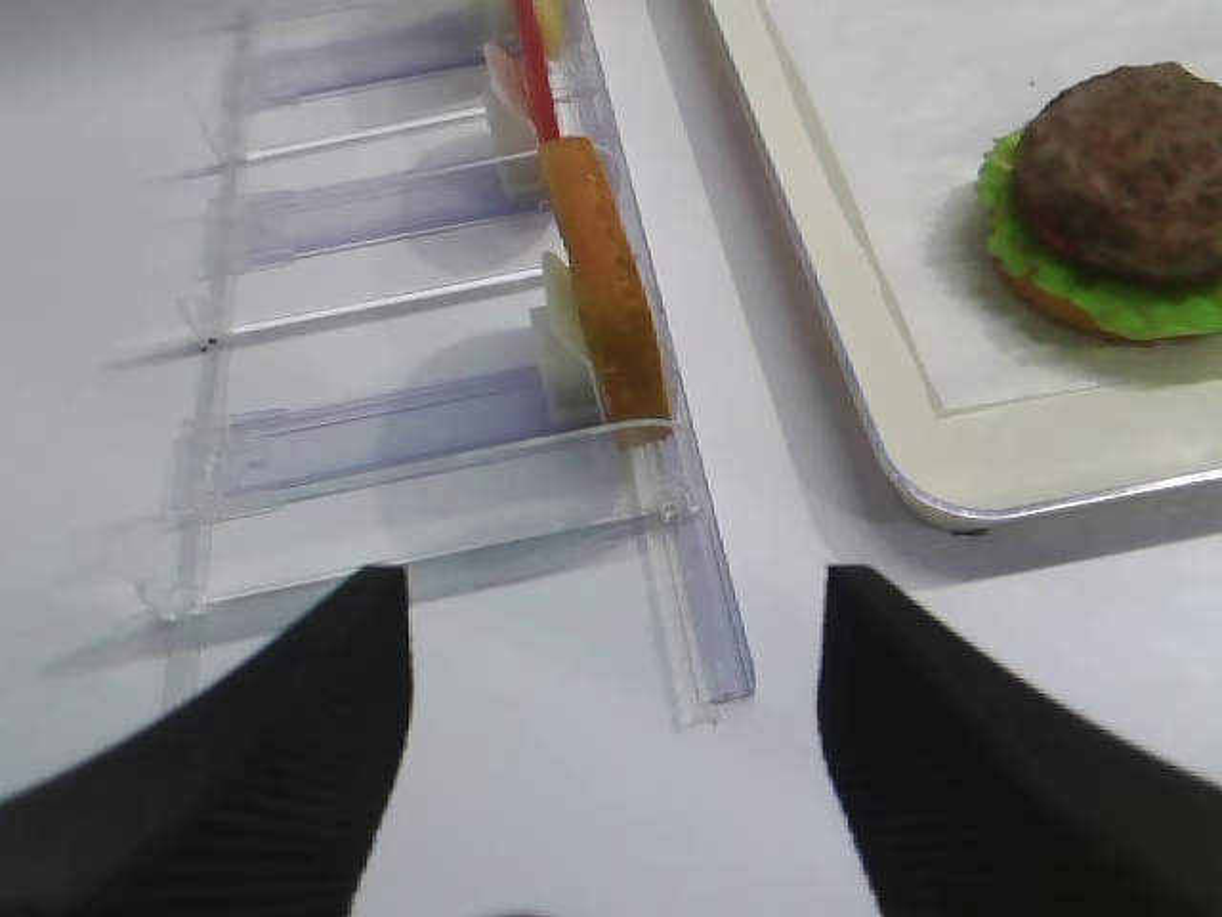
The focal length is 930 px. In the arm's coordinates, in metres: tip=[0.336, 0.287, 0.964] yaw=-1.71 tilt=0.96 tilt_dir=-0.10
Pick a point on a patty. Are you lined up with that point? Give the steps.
Patty: at (1117, 170)
Where the gripper would land if lowered vertically: (649, 845)
Gap right in the picture ≈ 0.163 m
Gap up in the picture ≈ 0.196 m
Picture right, in the arm's axes = (cos(yaw), sin(yaw)) = (cos(-1.71), sin(-1.71)) = (-0.139, -0.990)
Picture up, in the arm's axes = (-sin(yaw), cos(yaw)) = (0.990, -0.139)
Move = gap right × picture right + gap up × picture up = 0.163 × (-0.139, -0.990) + 0.196 × (0.990, -0.139) = (0.171, -0.189) m
New position = tip + move = (0.336, 0.287) + (0.171, -0.189) = (0.507, 0.098) m
Length of the move = √(0.171² + (-0.189)²) = 0.255 m
Lined up (within 0.02 m)? 0.255 ≥ 0.02, so no
